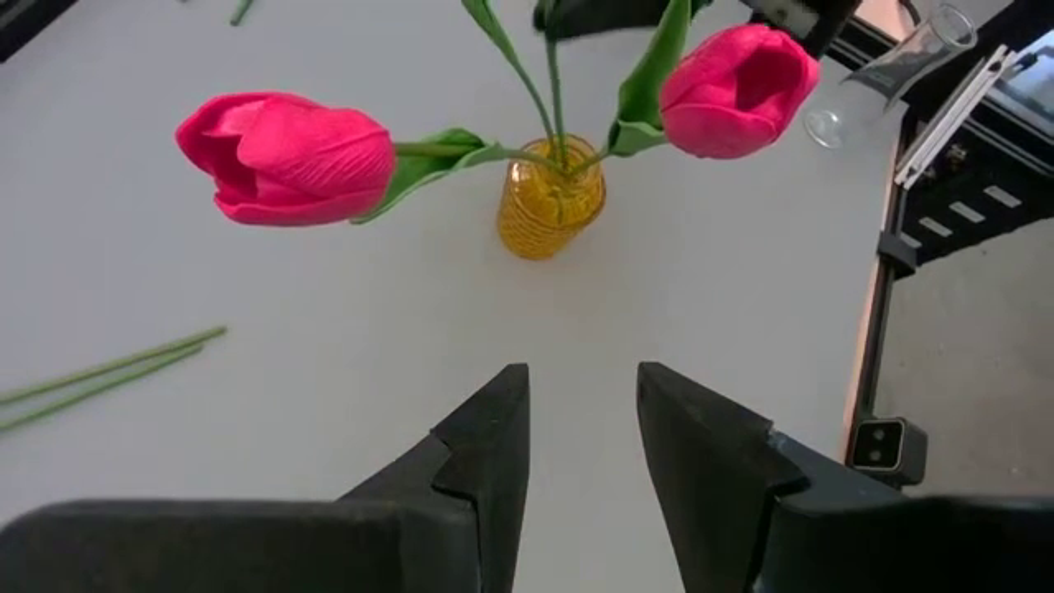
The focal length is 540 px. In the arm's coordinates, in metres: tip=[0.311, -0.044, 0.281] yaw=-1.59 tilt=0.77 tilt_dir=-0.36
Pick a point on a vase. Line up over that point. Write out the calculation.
Vase: pixel (552, 201)
Where the gripper would land: (422, 471)
Error right in the image ≈ 0.065 m
Error up in the image ≈ 0.171 m
Image right, in the arm's axes = (cos(yaw), sin(yaw)) = (cos(-1.59), sin(-1.59)) = (-0.019, -1.000)
Image up, in the arm's axes = (-sin(yaw), cos(yaw)) = (1.000, -0.019)
Move = error right × image right + error up × image up = 0.065 × (-0.019, -1.000) + 0.171 × (1.000, -0.019) = (0.170, -0.068) m
Target = tip + move = (0.311, -0.044) + (0.170, -0.068) = (0.481, -0.112) m
Length of the move = √(0.170² + (-0.068)²) = 0.183 m
Lined up to begin with (within 0.02 m)? 0.183 ≥ 0.02, so no
